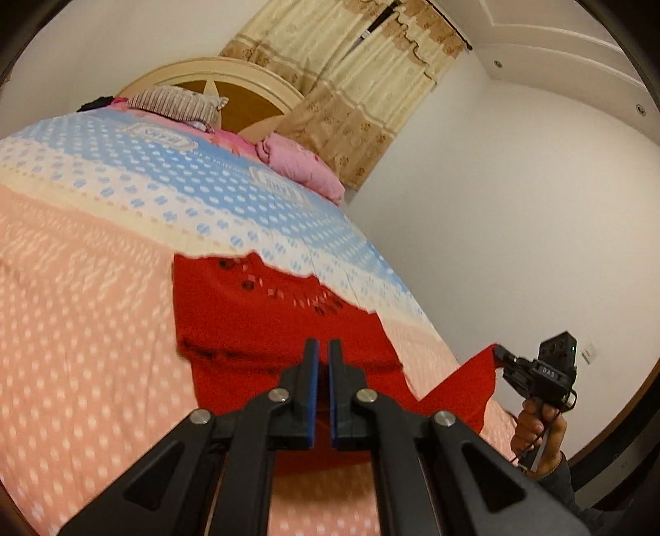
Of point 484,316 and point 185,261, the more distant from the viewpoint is point 484,316.
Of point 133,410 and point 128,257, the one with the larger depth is point 128,257.
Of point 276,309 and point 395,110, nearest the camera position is point 276,309.
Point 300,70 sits 132 cm from the camera.
